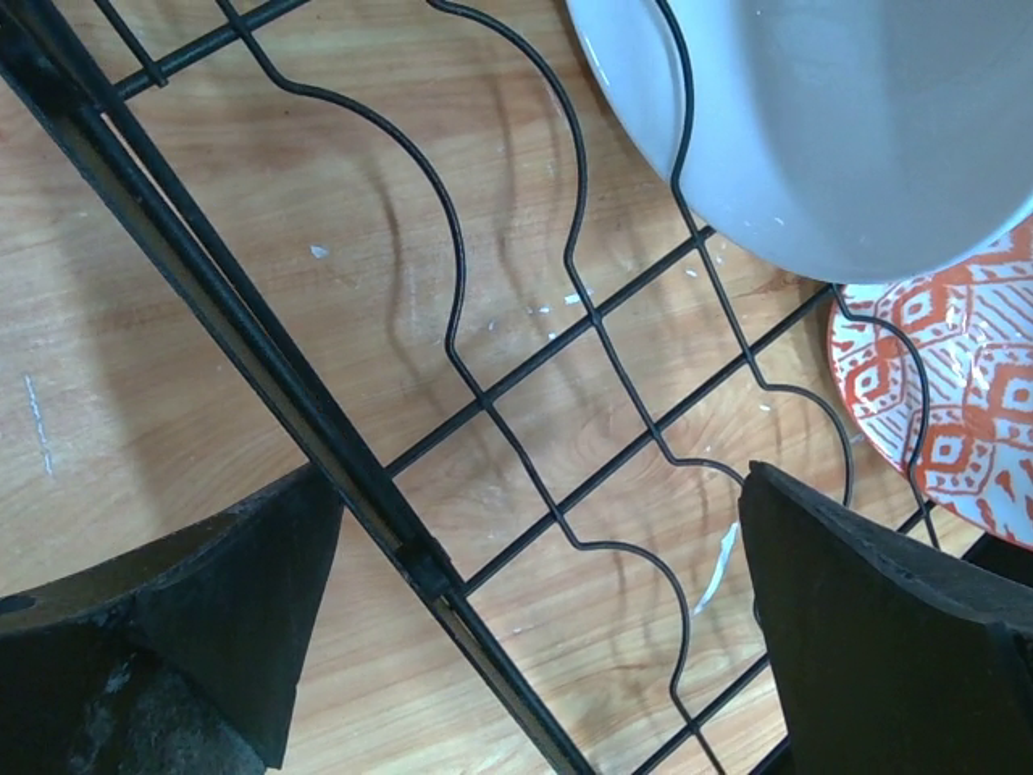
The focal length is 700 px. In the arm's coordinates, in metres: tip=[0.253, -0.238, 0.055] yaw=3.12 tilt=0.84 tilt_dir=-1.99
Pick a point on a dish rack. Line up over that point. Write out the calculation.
Dish rack: at (20, 31)
Going straight down, the gripper lands at: (475, 436)
Error right in the image ≈ -0.095 m
Error up in the image ≈ 0.089 m
Image right, in the arm's axes = (cos(yaw), sin(yaw)) = (cos(3.12), sin(3.12)) = (-1.000, 0.022)
Image up, in the arm's axes = (-sin(yaw), cos(yaw)) = (-0.022, -1.000)
Move = error right × image right + error up × image up = -0.095 × (-1.000, 0.022) + 0.089 × (-0.022, -1.000) = (0.093, -0.091) m
New position = tip + move = (0.253, -0.238) + (0.093, -0.091) = (0.346, -0.329) m
Distance to move = √(0.093² + (-0.091)²) = 0.130 m
Already lined up (within 0.02 m)? 0.130 ≥ 0.02, so no
